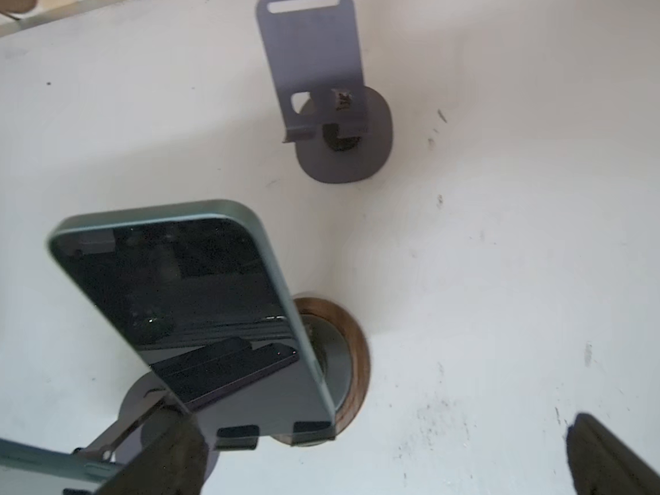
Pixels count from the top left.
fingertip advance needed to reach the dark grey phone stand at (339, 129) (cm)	19.6
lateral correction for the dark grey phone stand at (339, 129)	left
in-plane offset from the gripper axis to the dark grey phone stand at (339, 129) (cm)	left by 2.8, up by 2.3
